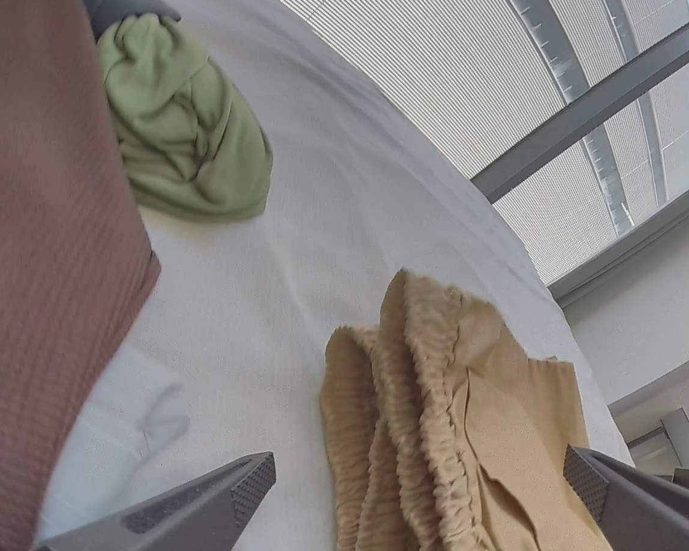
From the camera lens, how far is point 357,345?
5.05 inches

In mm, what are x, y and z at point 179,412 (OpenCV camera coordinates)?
(-55, 43, 93)

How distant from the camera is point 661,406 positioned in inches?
55.45

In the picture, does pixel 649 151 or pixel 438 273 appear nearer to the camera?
pixel 438 273

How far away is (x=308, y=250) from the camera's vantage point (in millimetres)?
193

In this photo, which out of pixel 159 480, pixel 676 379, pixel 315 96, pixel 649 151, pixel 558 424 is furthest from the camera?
pixel 676 379

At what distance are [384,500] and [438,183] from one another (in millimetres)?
636

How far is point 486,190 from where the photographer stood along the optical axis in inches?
52.87

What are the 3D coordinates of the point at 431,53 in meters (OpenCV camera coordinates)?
(0.278, -0.821, 0.986)

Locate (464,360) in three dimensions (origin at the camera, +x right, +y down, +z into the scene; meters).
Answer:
(0.054, 0.039, 0.133)

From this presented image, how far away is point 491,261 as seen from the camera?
1.766ft

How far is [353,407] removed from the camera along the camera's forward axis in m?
0.125

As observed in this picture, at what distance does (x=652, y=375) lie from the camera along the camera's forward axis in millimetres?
1199

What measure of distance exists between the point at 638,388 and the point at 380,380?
2118 millimetres

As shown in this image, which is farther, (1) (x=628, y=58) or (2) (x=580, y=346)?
(2) (x=580, y=346)

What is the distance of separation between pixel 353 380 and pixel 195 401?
0.062m

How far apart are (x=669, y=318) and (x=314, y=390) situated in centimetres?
220.4

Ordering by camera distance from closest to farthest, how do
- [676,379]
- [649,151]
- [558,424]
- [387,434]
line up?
[387,434] < [558,424] < [649,151] < [676,379]

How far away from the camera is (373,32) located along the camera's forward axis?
0.924 metres

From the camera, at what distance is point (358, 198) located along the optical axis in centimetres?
28.4

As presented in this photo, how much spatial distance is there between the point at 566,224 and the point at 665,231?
2.414 ft

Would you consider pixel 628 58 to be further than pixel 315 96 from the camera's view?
Yes

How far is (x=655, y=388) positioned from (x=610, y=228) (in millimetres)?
1123
